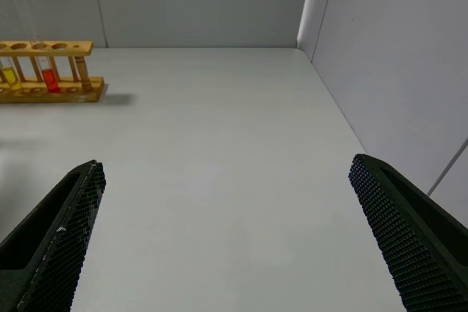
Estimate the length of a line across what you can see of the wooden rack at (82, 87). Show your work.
Physical size ≈ 9.8 cm
Opposite edges: (17, 41), (17, 102)
Size in the image = 102 - 41 = 61 px
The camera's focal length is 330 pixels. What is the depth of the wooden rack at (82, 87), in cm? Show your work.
Depth = focal length × physical size / size in the image = 330 × 9.8 / 61 = 53.0 cm
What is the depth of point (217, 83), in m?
0.652
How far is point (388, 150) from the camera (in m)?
0.452
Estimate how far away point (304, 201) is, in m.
0.416
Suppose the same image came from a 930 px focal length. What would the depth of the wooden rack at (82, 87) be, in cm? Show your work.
Depth = focal length × physical size / size in the image = 930 × 9.8 / 61 = 149.4 cm
